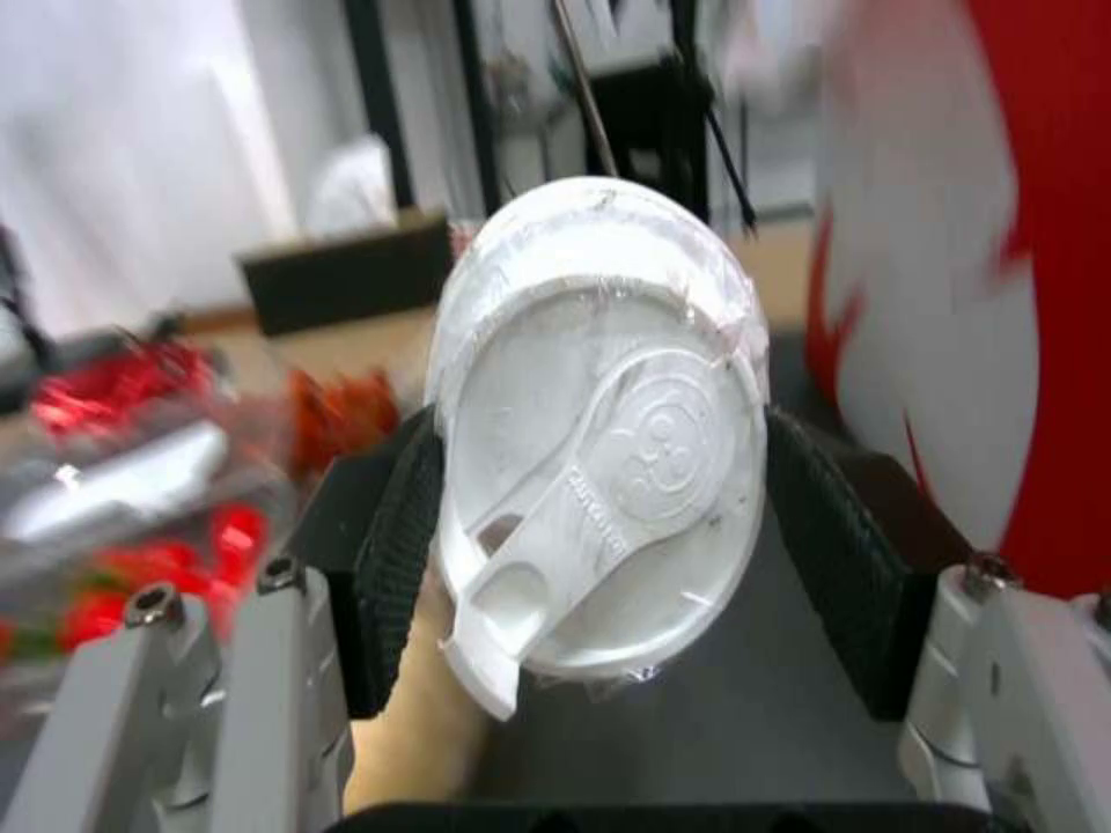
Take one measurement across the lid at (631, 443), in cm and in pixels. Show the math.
True size ≈ 6.7 cm
Edge pixels: (443, 454), (765, 436)
Size in the image = √((765 - 443)² + (454 - 436)²) = 323 px
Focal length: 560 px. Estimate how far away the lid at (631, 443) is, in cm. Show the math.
Distance = focal length × true size / size in the image = 560 × 6.7 / 323 = 11.6 cm
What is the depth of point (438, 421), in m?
0.12
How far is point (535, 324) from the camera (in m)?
0.11
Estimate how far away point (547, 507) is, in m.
0.12
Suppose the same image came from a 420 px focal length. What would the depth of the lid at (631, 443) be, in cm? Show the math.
Distance = focal length × true size / size in the image = 420 × 6.7 / 323 = 8.7 cm
